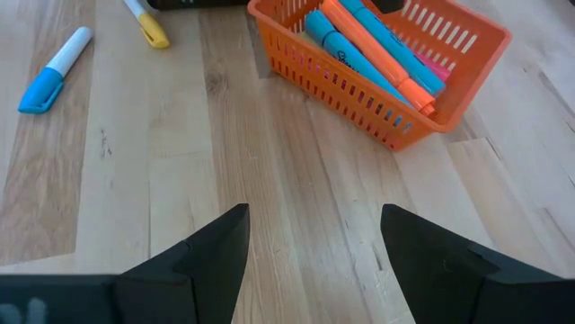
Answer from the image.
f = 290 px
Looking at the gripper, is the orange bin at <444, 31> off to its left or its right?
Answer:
Easy: right.
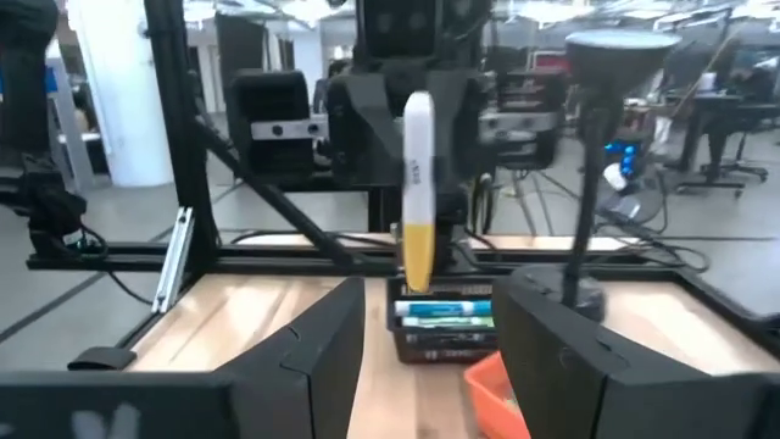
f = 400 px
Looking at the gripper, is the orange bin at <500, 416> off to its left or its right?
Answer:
Easy: right.
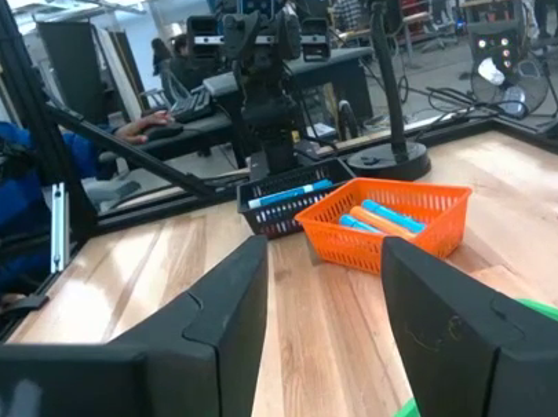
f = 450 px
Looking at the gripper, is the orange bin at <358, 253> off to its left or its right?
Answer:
Easy: right.
